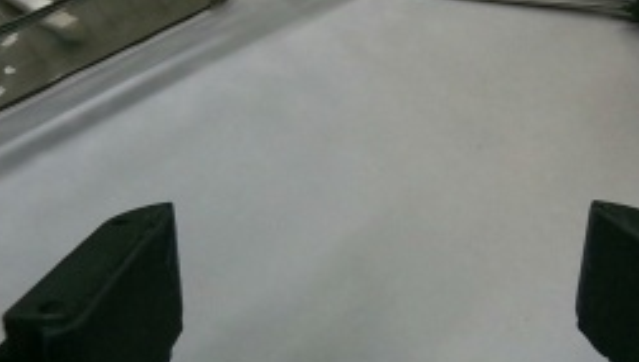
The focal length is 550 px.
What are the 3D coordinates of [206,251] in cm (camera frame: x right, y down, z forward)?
(-3.5, 2.2, 17.0)

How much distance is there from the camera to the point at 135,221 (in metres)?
0.088

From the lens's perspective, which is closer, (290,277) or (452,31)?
(290,277)

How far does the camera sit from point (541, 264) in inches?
7.12

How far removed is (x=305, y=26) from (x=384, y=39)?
3.3cm

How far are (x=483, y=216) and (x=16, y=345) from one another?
15.5cm

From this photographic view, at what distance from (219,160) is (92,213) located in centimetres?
4.3

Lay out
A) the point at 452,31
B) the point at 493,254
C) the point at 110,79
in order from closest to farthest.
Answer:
the point at 493,254 → the point at 110,79 → the point at 452,31

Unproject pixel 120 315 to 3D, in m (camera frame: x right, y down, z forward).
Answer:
(-0.026, 0.018, 0.073)

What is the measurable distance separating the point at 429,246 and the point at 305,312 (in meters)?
0.047

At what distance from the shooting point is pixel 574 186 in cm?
19.9

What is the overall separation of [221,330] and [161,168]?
2.34 inches

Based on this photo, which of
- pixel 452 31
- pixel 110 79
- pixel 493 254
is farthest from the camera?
pixel 452 31

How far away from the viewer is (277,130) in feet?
0.649

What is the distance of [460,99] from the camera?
0.707 feet

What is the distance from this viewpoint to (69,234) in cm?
16.8

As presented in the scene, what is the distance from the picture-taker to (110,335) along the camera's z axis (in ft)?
0.230

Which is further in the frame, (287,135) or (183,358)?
(287,135)

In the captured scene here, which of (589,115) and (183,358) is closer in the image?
(183,358)

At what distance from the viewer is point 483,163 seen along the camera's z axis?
0.657ft

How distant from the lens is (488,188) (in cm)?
19.5

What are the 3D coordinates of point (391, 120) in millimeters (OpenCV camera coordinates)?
(27, -23, 207)

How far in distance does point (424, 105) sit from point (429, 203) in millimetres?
44
